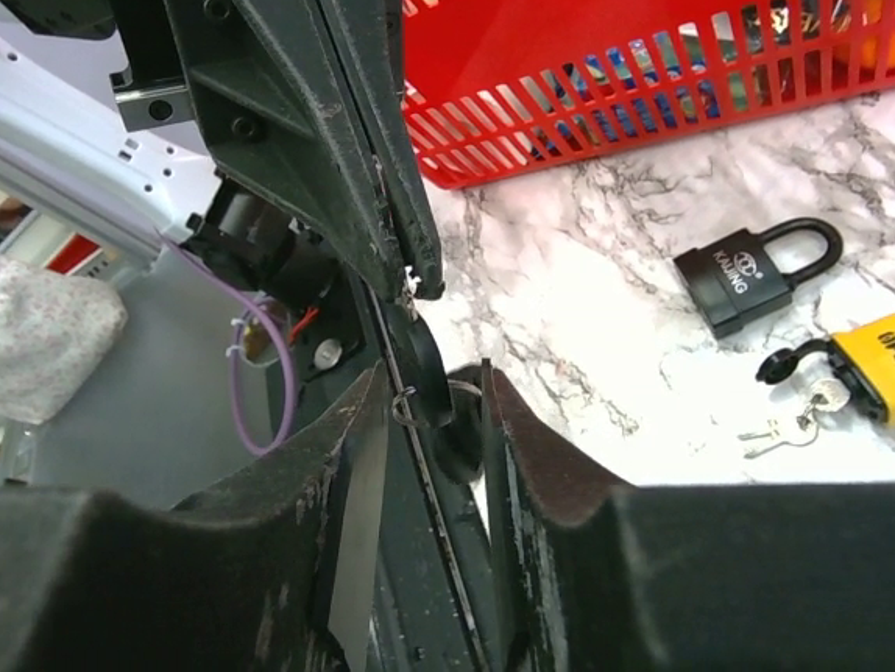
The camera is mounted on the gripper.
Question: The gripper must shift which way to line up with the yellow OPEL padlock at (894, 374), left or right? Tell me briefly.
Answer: Relative to the end effector, the yellow OPEL padlock at (894, 374) falls on the right.

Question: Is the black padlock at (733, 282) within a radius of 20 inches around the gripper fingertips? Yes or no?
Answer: Yes.

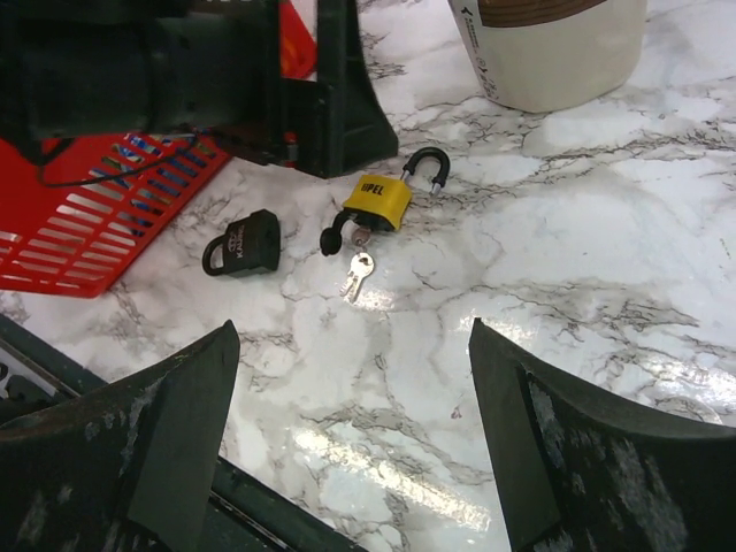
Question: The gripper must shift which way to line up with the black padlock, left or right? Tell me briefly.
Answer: Relative to the end effector, the black padlock falls on the left.

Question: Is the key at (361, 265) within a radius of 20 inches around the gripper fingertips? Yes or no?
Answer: Yes.

